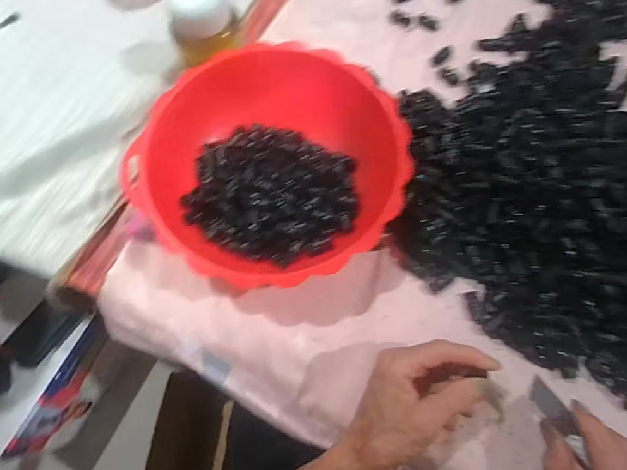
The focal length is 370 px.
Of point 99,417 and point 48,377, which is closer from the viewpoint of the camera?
point 48,377

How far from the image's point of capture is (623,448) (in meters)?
0.27

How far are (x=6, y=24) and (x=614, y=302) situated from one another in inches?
30.31

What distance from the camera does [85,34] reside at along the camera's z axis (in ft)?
1.57

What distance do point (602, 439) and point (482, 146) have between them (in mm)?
262

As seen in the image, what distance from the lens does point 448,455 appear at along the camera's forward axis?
0.32 meters

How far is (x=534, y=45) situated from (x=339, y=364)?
0.44 m

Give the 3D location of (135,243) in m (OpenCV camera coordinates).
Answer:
(-0.184, 0.009, 0.384)

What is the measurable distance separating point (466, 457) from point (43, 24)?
27.37 inches

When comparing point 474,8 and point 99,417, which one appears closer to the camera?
point 474,8

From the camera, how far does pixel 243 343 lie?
36.2 centimetres

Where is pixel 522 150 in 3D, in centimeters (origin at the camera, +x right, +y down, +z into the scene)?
(20.1, -8.1, 35.8)

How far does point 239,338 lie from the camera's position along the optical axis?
363mm

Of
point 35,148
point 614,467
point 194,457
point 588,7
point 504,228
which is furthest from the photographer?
point 194,457

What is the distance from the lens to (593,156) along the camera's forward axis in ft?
1.14

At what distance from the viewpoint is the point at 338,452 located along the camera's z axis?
286mm

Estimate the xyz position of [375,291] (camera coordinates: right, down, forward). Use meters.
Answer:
(0.062, 0.056, 0.371)

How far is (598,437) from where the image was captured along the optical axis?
27.9cm

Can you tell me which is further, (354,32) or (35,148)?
(354,32)

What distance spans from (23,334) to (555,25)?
955 millimetres

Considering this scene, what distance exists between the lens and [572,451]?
29.4 cm

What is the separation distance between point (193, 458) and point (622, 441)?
2.051 feet

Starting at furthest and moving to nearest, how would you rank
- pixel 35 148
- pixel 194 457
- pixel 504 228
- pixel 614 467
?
pixel 194 457 > pixel 35 148 > pixel 504 228 > pixel 614 467
